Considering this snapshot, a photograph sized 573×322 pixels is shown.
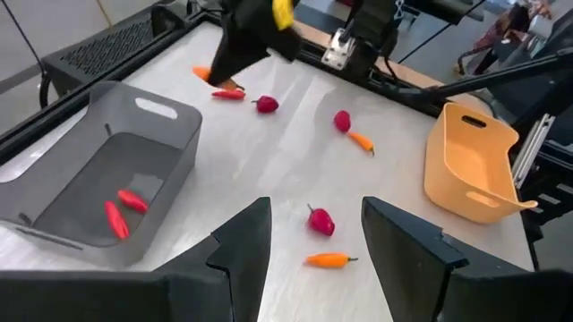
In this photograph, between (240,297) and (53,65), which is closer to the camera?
(240,297)

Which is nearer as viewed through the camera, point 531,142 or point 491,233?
point 491,233

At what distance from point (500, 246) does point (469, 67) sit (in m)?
2.943

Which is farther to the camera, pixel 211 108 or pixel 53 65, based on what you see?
pixel 53 65

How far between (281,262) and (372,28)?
0.454 metres

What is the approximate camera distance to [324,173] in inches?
18.11

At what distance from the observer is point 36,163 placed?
0.974ft

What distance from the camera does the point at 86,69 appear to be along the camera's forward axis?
2.862 ft

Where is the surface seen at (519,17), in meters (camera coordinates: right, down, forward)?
(2.217, -1.409, 2.758)

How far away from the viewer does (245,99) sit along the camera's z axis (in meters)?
0.525

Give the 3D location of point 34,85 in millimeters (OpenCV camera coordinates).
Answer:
(-1340, -414, 1511)

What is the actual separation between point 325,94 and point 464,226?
346 millimetres

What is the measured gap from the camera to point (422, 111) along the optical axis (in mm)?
642

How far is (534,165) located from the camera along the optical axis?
0.647 meters

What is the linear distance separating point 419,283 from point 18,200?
0.372 metres

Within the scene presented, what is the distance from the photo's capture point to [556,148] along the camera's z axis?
66.1 centimetres

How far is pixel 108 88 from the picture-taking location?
1.176 ft

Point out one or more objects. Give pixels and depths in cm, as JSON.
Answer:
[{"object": "orange pepper", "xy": [330, 260], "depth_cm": 35.8}, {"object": "dark-red berry", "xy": [320, 222], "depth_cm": 37.9}]
